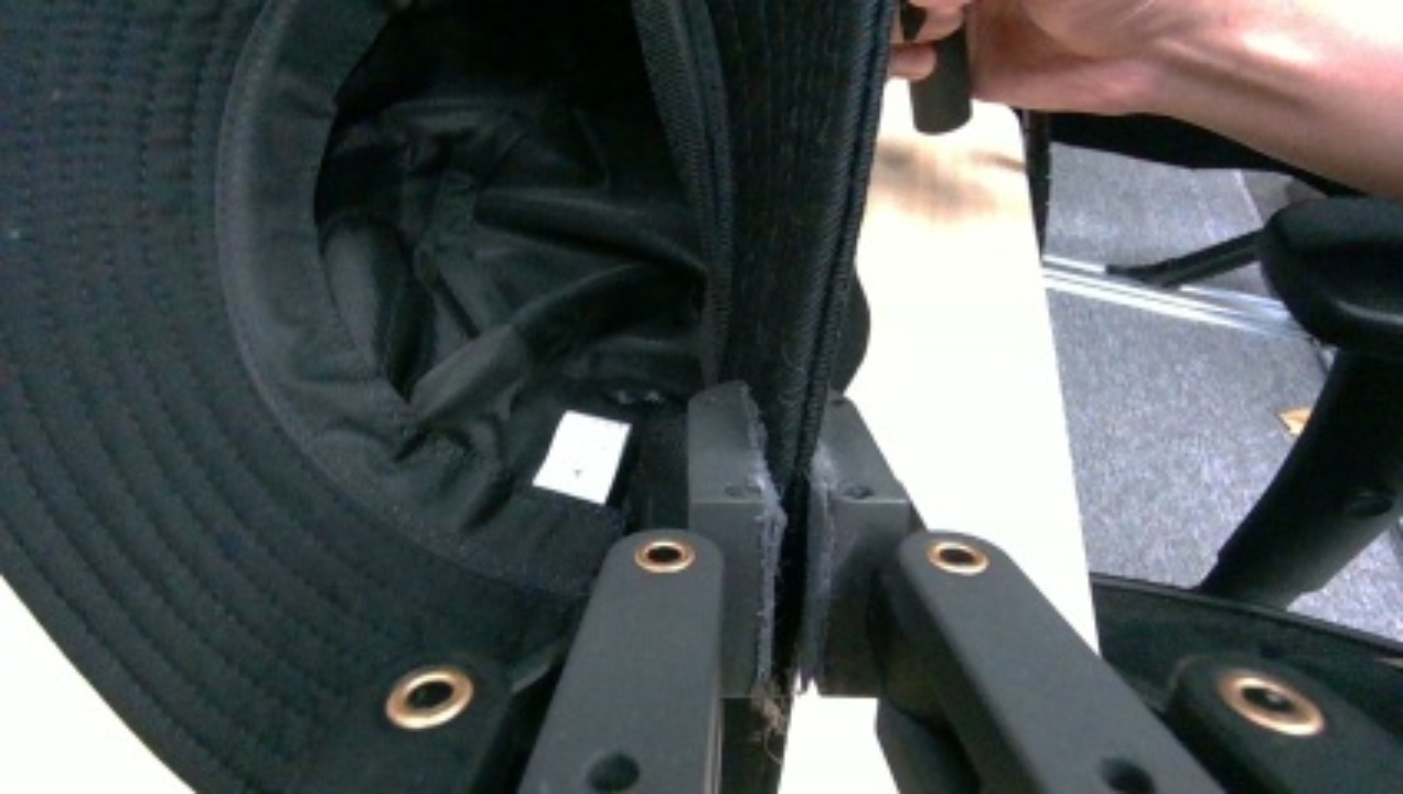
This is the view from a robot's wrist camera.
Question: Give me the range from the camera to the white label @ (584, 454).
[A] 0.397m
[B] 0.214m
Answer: [B] 0.214m

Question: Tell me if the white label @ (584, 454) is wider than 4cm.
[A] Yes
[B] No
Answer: [B] No

